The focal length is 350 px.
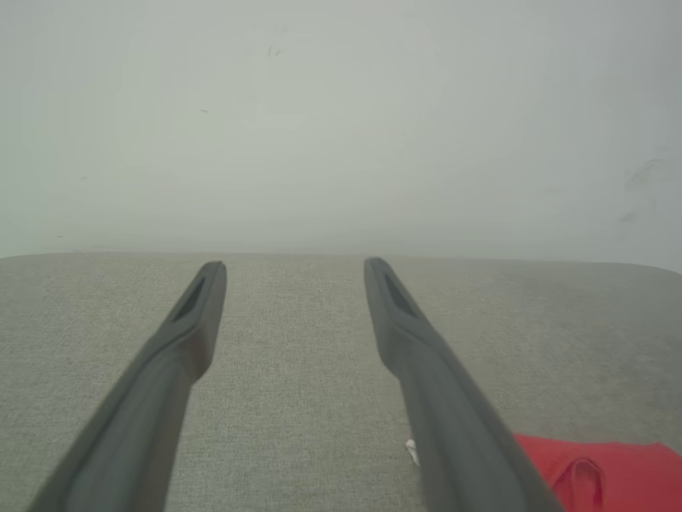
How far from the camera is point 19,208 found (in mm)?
548

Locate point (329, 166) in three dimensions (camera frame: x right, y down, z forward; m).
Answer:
(-0.021, -0.155, 0.596)

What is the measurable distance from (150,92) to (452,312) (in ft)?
1.717

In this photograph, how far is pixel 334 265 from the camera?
1.513 ft

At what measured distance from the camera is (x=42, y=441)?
0.210m

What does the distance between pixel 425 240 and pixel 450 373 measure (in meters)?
0.649

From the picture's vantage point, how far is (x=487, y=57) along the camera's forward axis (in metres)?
0.557

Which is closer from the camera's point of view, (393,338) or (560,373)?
(393,338)

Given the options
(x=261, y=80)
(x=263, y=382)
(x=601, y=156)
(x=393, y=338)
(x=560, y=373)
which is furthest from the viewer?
(x=601, y=156)

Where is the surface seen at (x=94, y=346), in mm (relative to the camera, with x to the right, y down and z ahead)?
(-213, 79, 285)

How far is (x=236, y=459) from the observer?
8.79 inches

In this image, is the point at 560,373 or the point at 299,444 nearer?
the point at 299,444

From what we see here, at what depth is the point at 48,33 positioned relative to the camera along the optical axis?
43.6 centimetres

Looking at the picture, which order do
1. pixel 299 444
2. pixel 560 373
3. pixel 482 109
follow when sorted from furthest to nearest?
1. pixel 482 109
2. pixel 560 373
3. pixel 299 444

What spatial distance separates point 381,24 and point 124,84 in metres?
0.396

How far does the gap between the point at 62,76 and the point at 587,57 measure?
0.831m

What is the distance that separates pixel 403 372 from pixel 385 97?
1.830 feet

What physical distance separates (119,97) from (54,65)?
0.097m

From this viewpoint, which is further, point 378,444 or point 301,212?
point 301,212

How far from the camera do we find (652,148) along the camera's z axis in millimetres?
686

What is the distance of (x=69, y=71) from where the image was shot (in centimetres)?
46.4

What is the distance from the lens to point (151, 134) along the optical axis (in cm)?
52.6

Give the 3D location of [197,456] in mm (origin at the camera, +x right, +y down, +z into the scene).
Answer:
(-92, 130, 220)
